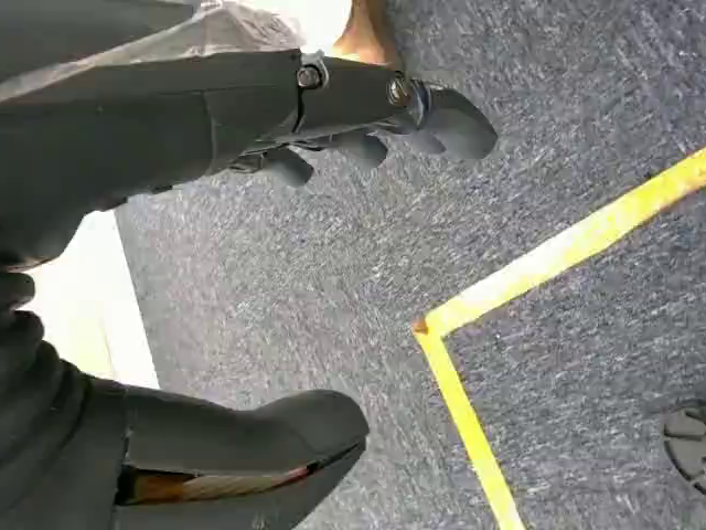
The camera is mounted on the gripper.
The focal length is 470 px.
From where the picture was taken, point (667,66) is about 19 inches away.
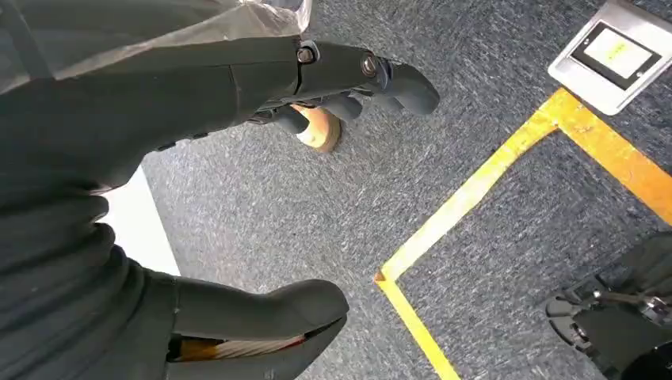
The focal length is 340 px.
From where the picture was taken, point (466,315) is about 25 inches away.
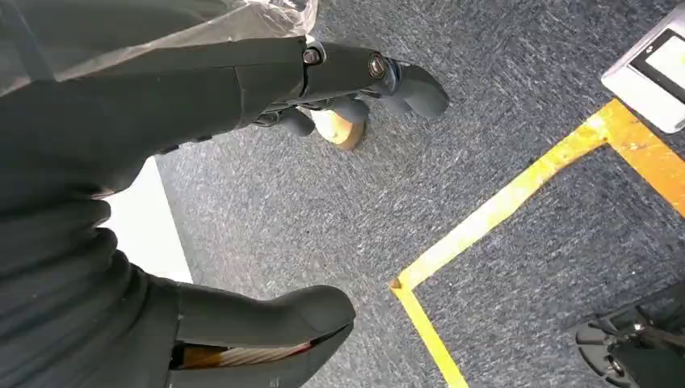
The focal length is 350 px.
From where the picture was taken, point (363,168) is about 31 inches away.
